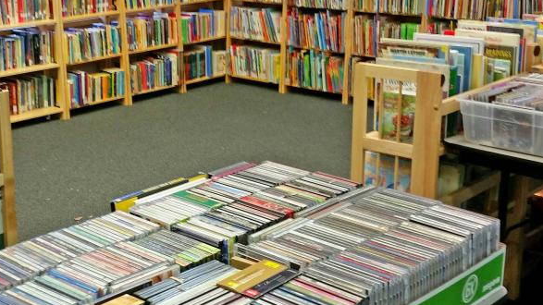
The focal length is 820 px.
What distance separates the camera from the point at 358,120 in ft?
10.6

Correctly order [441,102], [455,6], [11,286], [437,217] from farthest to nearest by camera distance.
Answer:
1. [455,6]
2. [441,102]
3. [437,217]
4. [11,286]

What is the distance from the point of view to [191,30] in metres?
7.47

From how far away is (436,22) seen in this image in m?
6.72

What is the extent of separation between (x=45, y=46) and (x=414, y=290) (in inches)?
200

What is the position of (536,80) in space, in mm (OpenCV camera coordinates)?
(1083, -298, 3507)

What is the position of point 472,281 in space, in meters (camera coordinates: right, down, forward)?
(0.52, 0.33, 2.22)

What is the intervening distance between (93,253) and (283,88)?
18.3ft

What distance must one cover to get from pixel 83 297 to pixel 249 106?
525 centimetres

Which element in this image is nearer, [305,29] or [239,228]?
[239,228]

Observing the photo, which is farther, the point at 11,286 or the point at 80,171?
the point at 80,171

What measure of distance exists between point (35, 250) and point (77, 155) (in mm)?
3633

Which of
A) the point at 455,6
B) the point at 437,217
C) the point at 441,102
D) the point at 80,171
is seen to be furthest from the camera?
the point at 455,6

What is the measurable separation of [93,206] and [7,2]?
230 cm

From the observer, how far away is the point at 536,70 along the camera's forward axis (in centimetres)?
370

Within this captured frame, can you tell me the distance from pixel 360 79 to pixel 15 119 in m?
3.81

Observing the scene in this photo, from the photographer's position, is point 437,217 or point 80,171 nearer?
point 437,217

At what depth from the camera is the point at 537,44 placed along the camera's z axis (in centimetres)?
379

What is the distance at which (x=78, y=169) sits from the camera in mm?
5328

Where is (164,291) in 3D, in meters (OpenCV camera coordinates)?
(-0.24, 0.32, 1.87)

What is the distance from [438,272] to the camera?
6.87 ft

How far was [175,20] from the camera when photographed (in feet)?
24.0

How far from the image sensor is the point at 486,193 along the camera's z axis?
3571 mm
